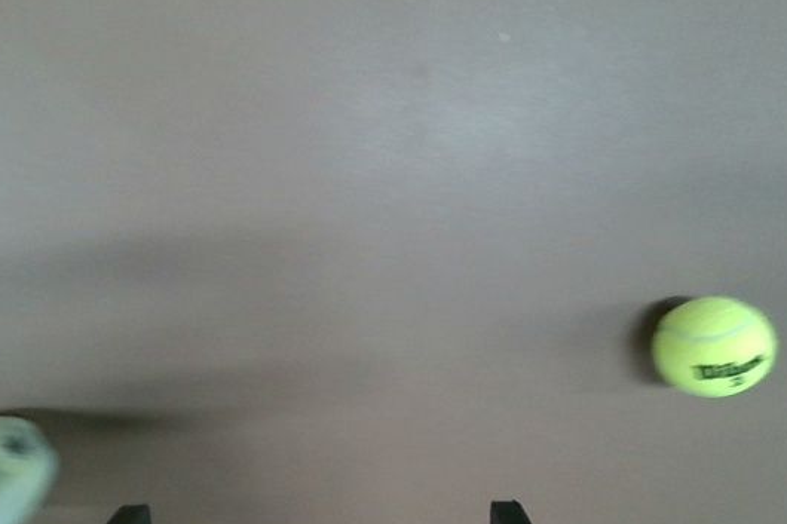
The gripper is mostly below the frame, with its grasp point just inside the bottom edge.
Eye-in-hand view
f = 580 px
what in-plane offset gets the end effector aligned with the tennis ball at (714,345) in the wrist cam view
Options: 237 mm to the right; 11 mm up | 237 mm to the left; 11 mm up
237 mm to the right; 11 mm up
Is the tennis ball at (714,345) still farther away than 380 mm along the line the tool tip is pointing?
Options: No | Yes
No
